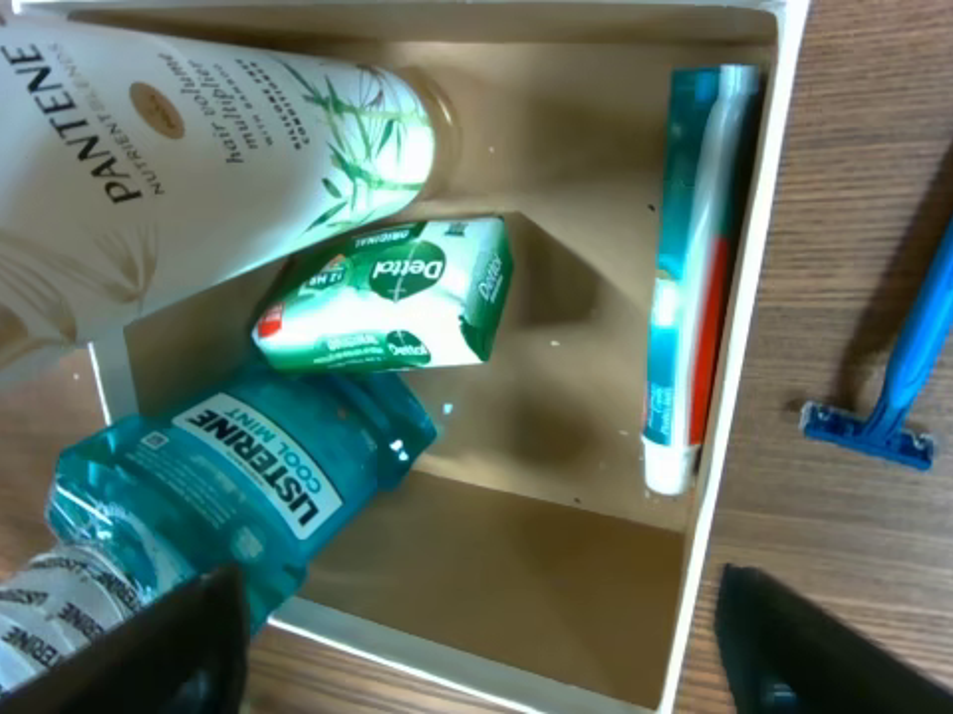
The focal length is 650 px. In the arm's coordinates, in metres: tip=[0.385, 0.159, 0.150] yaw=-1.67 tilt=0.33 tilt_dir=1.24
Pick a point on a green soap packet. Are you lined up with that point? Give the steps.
Green soap packet: at (392, 300)
Spot straight below the gripper: (640, 306)
Error right in the picture ≈ -0.073 m
Error up in the picture ≈ 0.009 m
Picture right, in the arm's axes = (cos(yaw), sin(yaw)) = (cos(-1.67), sin(-1.67)) = (-0.099, -0.995)
Picture up, in the arm's axes = (-sin(yaw), cos(yaw)) = (0.995, -0.099)
Move = error right × picture right + error up × picture up = -0.073 × (-0.099, -0.995) + 0.009 × (0.995, -0.099) = (0.016, 0.072) m
Target = tip + move = (0.385, 0.159) + (0.016, 0.072) = (0.401, 0.231) m
Length of the move = √(0.016² + 0.072²) = 0.074 m
Lined up (within 0.02 m)? 0.074 ≥ 0.02, so no
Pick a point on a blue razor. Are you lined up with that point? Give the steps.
Blue razor: at (872, 435)
Spot straight below the gripper: (640, 306)
Error right in the picture ≈ 0.081 m
Error up in the picture ≈ -0.033 m
Picture right, in the arm's axes = (cos(yaw), sin(yaw)) = (cos(-1.67), sin(-1.67)) = (-0.099, -0.995)
Picture up, in the arm's axes = (-sin(yaw), cos(yaw)) = (0.995, -0.099)
Move = error right × picture right + error up × picture up = 0.081 × (-0.099, -0.995) + (-0.033) × (0.995, -0.099) = (-0.041, -0.077) m
Target = tip + move = (0.385, 0.159) + (-0.041, -0.077) = (0.344, 0.082) m
Length of the move = √((-0.041)² + (-0.077)²) = 0.087 m
Lined up (within 0.02 m)? 0.087 ≥ 0.02, so no
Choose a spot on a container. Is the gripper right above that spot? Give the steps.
Container: at (525, 601)
Spot straight below the gripper: (640, 306)
Error right in the picture ≈ -0.026 m
Error up in the picture ≈ -0.096 m
Picture right, in the arm's axes = (cos(yaw), sin(yaw)) = (cos(-1.67), sin(-1.67)) = (-0.099, -0.995)
Picture up, in the arm's axes = (-sin(yaw), cos(yaw)) = (0.995, -0.099)
Move = error right × picture right + error up × picture up = -0.026 × (-0.099, -0.995) + (-0.096) × (0.995, -0.099) = (-0.093, 0.035) m
Target = tip + move = (0.385, 0.159) + (-0.093, 0.035) = (0.292, 0.194) m
Length of the move = √((-0.093)² + 0.035²) = 0.099 m
Lined up (within 0.02 m)? 0.099 ≥ 0.02, so no
